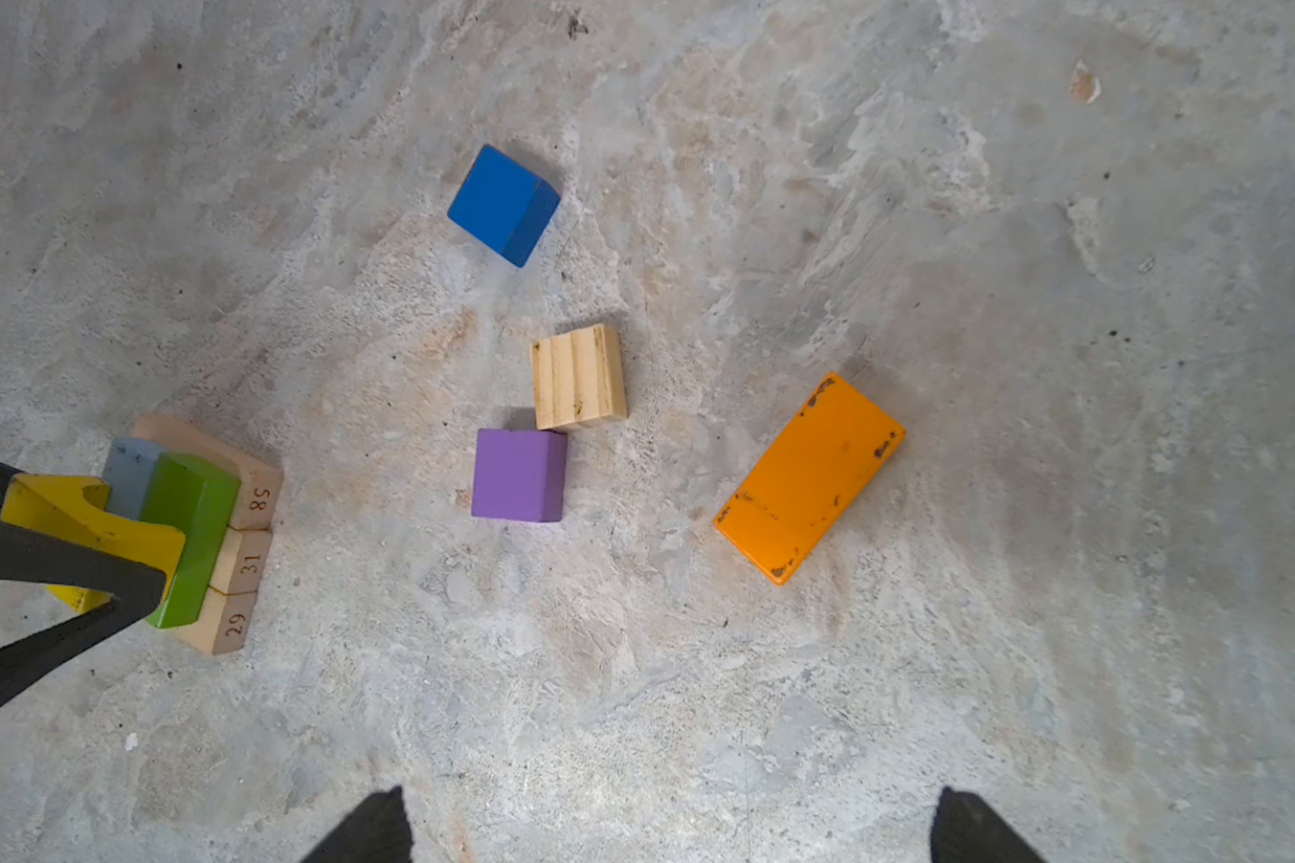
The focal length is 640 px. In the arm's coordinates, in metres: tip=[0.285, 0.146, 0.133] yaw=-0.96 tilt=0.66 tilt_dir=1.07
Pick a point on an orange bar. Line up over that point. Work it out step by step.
Orange bar: pixel (811, 478)
Going straight down, the gripper lands at: (782, 675)
Offset right in the image ≈ 0.014 m
Offset up in the image ≈ 0.058 m
Image right, in the arm's axes = (cos(yaw), sin(yaw)) = (cos(-0.96), sin(-0.96)) = (0.574, -0.819)
Image up, in the arm's axes = (-sin(yaw), cos(yaw)) = (0.819, 0.574)
Move = offset right * image right + offset up * image up = 0.014 * (0.574, -0.819) + 0.058 * (0.819, 0.574) = (0.056, 0.022) m
Target = tip + move = (0.285, 0.146) + (0.056, 0.022) = (0.341, 0.168) m
Length of the move = sqrt(0.056^2 + 0.022^2) = 0.060 m
Already lined up (within 0.02 m)? 0.060 >= 0.02, so no
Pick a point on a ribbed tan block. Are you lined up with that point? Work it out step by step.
Ribbed tan block: pixel (578, 376)
Going straight down, the gripper lands at: (782, 675)
Offset right in the image ≈ -0.065 m
Offset up in the image ≈ 0.093 m
Image right, in the arm's axes = (cos(yaw), sin(yaw)) = (cos(-0.96), sin(-0.96)) = (0.574, -0.819)
Image up, in the arm's axes = (-sin(yaw), cos(yaw)) = (0.819, 0.574)
Move = offset right * image right + offset up * image up = -0.065 * (0.574, -0.819) + 0.093 * (0.819, 0.574) = (0.039, 0.107) m
Target = tip + move = (0.285, 0.146) + (0.039, 0.107) = (0.324, 0.253) m
Length of the move = sqrt(0.039^2 + 0.107^2) = 0.114 m
Lined up (within 0.02 m)? 0.114 >= 0.02, so no
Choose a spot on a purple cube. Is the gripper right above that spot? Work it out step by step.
Purple cube: pixel (519, 476)
Going straight down, the gripper lands at: (782, 675)
Offset right in the image ≈ -0.088 m
Offset up in the image ≈ 0.061 m
Image right, in the arm's axes = (cos(yaw), sin(yaw)) = (cos(-0.96), sin(-0.96)) = (0.574, -0.819)
Image up, in the arm's axes = (-sin(yaw), cos(yaw)) = (0.819, 0.574)
Move = offset right * image right + offset up * image up = -0.088 * (0.574, -0.819) + 0.061 * (0.819, 0.574) = (-0.001, 0.107) m
Target = tip + move = (0.285, 0.146) + (-0.001, 0.107) = (0.284, 0.253) m
Length of the move = sqrt((-0.001)^2 + 0.107^2) = 0.107 m
Lined up (within 0.02 m)? 0.107 >= 0.02, so no
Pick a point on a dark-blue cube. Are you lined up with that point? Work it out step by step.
Dark-blue cube: pixel (502, 204)
Going straight down, the gripper lands at: (782, 675)
Offset right in the image ≈ -0.094 m
Offset up in the image ≈ 0.155 m
Image right, in the arm's axes = (cos(yaw), sin(yaw)) = (cos(-0.96), sin(-0.96)) = (0.574, -0.819)
Image up, in the arm's axes = (-sin(yaw), cos(yaw)) = (0.819, 0.574)
Move = offset right * image right + offset up * image up = -0.094 * (0.574, -0.819) + 0.155 * (0.819, 0.574) = (0.073, 0.166) m
Target = tip + move = (0.285, 0.146) + (0.073, 0.166) = (0.358, 0.312) m
Length of the move = sqrt(0.073^2 + 0.166^2) = 0.181 m
Lined up (within 0.02 m)? 0.181 >= 0.02, so no
